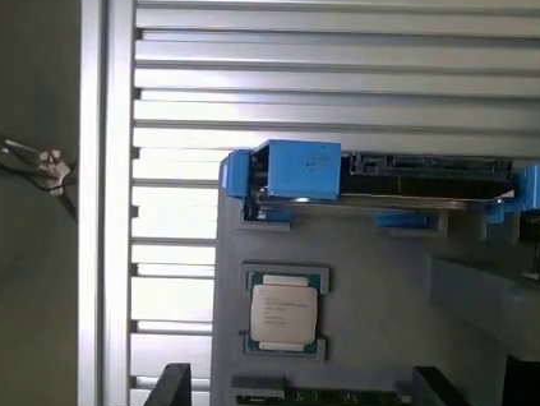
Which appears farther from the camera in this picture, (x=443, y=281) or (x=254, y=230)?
(x=254, y=230)

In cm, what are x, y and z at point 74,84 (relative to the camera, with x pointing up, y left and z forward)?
(26.9, 44.5, 114.8)

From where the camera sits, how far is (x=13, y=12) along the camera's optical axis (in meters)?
1.153

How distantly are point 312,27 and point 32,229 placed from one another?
3.317ft

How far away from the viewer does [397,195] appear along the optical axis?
0.188 meters

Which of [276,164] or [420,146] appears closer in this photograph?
[276,164]

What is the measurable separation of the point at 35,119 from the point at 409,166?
1141 mm

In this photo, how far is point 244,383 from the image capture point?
321mm

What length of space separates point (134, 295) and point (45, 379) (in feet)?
3.234

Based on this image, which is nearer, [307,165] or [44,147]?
[307,165]

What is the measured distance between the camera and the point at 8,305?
1153 mm

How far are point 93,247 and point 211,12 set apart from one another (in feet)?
0.586

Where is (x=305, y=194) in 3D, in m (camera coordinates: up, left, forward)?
(0.003, -0.013, 0.181)

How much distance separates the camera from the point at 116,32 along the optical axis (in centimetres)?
34.5

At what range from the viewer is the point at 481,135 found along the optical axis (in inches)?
13.53

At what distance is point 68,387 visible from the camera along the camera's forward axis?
1.149 metres

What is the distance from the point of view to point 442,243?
1.100 ft
